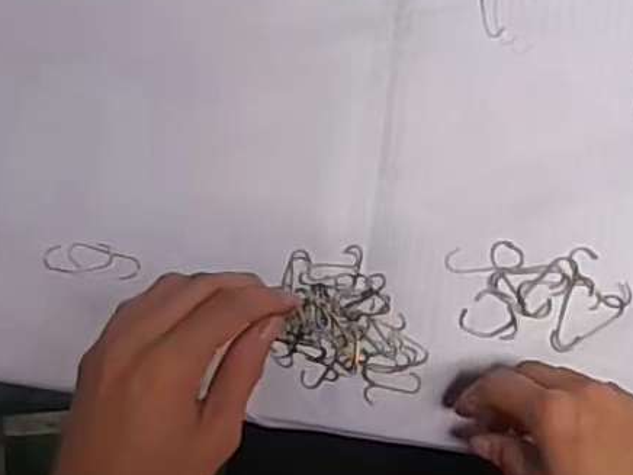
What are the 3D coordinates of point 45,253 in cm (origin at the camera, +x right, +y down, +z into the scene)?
(-15.9, 0.9, 48.1)

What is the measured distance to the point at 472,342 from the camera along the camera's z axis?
0.470m

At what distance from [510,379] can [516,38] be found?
19.9 centimetres

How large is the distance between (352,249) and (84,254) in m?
0.157

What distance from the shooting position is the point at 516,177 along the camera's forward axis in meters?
0.470

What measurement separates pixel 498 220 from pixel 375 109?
0.315 ft

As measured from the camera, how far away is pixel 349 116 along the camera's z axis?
1.559 ft

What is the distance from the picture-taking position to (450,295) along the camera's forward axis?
47.1 cm

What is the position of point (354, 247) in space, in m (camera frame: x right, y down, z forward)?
(0.023, 0.005, 0.474)

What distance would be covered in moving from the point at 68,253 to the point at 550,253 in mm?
281

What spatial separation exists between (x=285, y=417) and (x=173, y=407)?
0.163 metres

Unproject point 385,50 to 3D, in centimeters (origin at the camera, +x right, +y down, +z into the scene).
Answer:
(4.1, -11.0, 47.2)

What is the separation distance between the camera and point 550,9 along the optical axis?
1.532ft

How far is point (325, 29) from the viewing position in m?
0.475

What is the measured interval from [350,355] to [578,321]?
13.1cm

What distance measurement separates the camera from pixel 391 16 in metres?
0.471

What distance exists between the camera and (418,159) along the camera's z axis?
472mm

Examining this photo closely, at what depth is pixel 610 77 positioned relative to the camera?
0.466 meters
